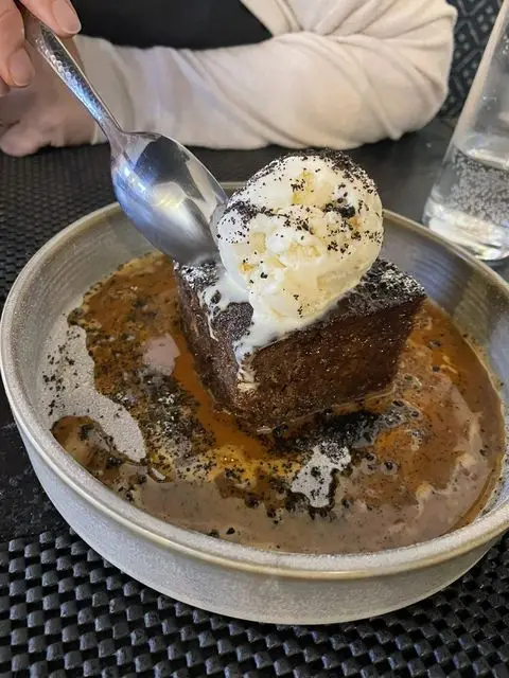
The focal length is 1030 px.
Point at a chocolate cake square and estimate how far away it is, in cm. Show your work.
Position in the image: (303, 352)
Edge pixels: (197, 362), (409, 331)
Apparent size = sqrt((409 - 197)^2 + (362 - 331)^2) = 214 px
Actual size: about 7.3 cm
Depth = focal length * actual size / apparent size = 1030 * 7.3 / 214 = 35.1 cm
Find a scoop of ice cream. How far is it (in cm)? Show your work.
Position in the image: (300, 233)
Edge pixels: (249, 301), (355, 165)
Apparent size = sqrt((355 - 249)^2 + (301 - 165)^2) = 172 px
Actual size: about 5.5 cm
Depth = focal length * actual size / apparent size = 1030 * 5.5 / 172 = 32.9 cm
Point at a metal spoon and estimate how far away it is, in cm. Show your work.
Position in the image: (145, 167)
Edge pixels: (22, 11), (213, 254)
Apparent size = sqrt((213 - 22)^2 + (254 - 11)^2) = 309 px
Actual size: about 11.2 cm
Depth = focal length * actual size / apparent size = 1030 * 11.2 / 309 = 37.3 cm
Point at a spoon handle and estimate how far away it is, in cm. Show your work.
Position in the image: (70, 73)
Edge pixels: (20, 7), (121, 144)
Apparent size = sqrt((121 - 20)^2 + (144 - 7)^2) = 170 px
Actual size: about 6.2 cm
Depth = focal length * actual size / apparent size = 1030 * 6.2 / 170 = 37.6 cm
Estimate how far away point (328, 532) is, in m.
0.318
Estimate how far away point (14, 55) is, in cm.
38.3
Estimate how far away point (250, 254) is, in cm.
33.1
